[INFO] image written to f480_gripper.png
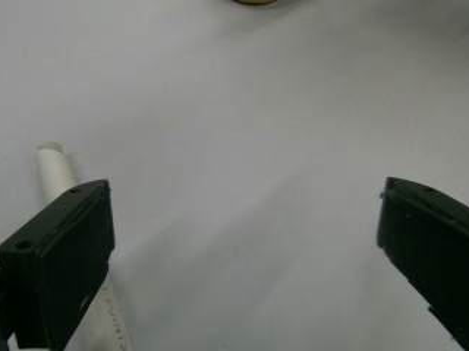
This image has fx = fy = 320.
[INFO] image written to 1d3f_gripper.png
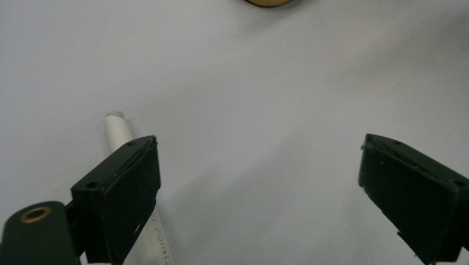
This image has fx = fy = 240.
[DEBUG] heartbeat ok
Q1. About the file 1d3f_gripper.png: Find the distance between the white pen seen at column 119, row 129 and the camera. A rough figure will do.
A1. about 13 centimetres

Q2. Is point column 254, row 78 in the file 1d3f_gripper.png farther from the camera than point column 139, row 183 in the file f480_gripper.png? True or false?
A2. true

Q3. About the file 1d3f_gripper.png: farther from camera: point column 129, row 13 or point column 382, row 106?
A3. point column 129, row 13

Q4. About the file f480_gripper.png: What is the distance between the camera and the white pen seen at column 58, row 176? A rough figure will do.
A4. about 12 centimetres

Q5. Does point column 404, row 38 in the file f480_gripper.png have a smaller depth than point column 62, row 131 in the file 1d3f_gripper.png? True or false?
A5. false

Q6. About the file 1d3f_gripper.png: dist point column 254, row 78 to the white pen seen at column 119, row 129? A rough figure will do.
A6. about 10 centimetres

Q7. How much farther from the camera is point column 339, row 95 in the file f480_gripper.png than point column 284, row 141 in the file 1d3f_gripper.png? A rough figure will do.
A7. 4 centimetres

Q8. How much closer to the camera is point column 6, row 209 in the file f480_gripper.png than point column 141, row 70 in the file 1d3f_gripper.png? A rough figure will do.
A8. 5 centimetres

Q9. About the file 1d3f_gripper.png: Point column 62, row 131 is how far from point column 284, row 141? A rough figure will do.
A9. about 13 centimetres

